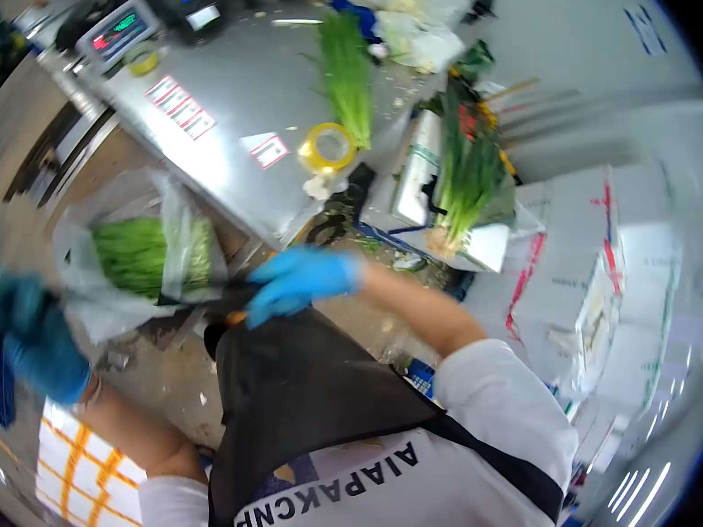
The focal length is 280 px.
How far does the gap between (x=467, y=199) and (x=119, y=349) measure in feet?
5.872

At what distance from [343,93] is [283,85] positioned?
0.151 metres

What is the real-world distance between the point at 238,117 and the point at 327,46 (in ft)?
1.089

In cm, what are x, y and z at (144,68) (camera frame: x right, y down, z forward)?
(-48.9, -48.9, 40.9)

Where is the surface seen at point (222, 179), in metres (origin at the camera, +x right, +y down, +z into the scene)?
(-0.271, -0.181, 0.530)

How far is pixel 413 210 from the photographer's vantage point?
891mm

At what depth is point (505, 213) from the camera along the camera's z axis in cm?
106.2

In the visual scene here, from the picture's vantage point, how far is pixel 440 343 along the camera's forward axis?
395mm

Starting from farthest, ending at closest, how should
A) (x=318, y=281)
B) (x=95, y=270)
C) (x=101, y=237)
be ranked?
(x=101, y=237) → (x=95, y=270) → (x=318, y=281)

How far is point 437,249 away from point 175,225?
2.569 feet

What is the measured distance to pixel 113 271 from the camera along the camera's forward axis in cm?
50.9

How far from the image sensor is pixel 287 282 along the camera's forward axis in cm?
31.8

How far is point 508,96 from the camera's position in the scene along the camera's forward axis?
4.786 feet

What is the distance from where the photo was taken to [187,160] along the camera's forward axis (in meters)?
0.492

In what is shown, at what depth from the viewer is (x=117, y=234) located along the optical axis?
548 millimetres

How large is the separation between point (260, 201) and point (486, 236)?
894 mm

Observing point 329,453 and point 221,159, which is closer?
point 329,453

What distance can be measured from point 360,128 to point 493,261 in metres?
0.819

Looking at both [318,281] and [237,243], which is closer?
[318,281]

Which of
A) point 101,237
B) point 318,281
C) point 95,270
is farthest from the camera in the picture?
point 101,237

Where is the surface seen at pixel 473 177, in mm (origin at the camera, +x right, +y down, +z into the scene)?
(468, -318, 945)

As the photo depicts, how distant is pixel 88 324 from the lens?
494 mm

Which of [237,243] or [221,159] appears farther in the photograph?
[237,243]
